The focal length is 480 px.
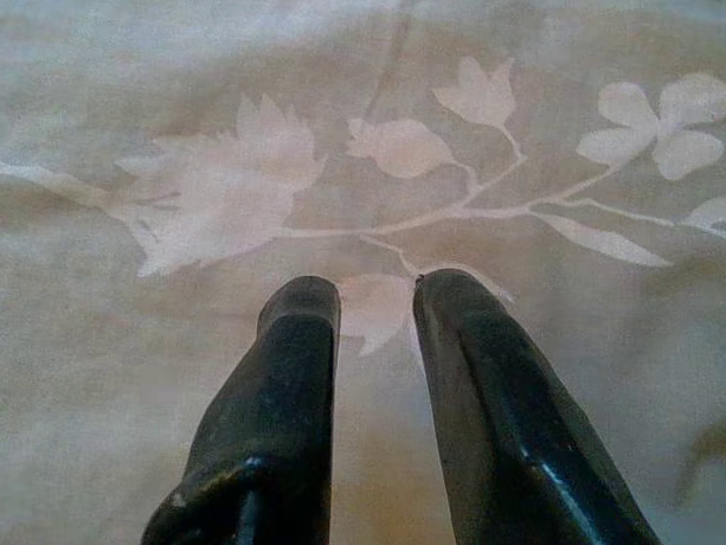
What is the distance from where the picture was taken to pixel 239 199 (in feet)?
0.49

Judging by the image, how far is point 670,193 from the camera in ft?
0.50

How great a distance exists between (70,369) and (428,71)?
0.15m

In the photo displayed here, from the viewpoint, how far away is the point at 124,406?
143 millimetres

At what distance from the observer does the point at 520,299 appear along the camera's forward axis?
148 millimetres

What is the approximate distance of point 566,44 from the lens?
157mm

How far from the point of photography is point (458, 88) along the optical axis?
0.16 metres

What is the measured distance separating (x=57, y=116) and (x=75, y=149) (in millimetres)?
13

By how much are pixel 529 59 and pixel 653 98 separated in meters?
0.04

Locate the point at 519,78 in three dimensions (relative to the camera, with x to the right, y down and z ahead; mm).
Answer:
(53, -65, 158)

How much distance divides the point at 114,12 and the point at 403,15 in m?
0.09

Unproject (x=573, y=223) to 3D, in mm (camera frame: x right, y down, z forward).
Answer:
(68, -16, 152)

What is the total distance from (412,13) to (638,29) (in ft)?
0.25

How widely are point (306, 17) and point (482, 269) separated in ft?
0.33

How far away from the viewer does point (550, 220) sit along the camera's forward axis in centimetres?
15.3

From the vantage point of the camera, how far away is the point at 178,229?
14.7 centimetres

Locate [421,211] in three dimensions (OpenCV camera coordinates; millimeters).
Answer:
(18, -20, 153)

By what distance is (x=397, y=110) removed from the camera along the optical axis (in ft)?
0.51
